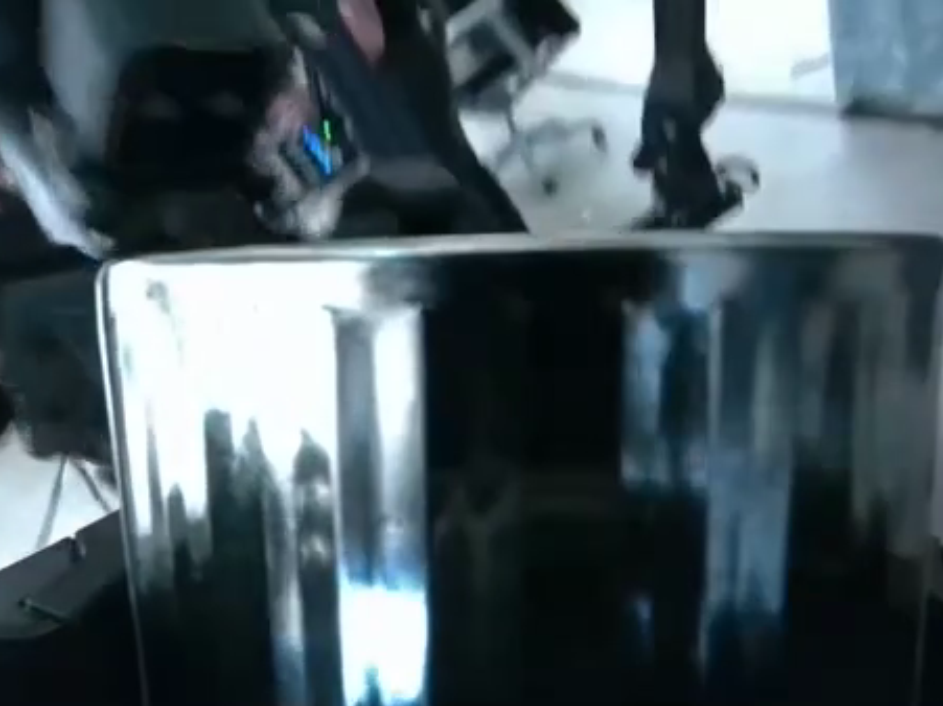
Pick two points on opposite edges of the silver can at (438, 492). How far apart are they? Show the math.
Real span ≈ 7.0 cm
Edges: (124, 492), (931, 492)
Apparent span = 931 − 124 = 807 px
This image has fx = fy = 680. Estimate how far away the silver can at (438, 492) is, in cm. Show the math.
Distance = focal length × real span / apparent span = 680 × 7.0 / 807 = 5.9 cm
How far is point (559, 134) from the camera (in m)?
3.31
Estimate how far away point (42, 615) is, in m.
0.06
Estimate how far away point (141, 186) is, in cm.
17.4
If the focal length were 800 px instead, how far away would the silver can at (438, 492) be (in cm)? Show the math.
Distance = focal length × real span / apparent span = 800 × 7.0 / 807 = 6.9 cm
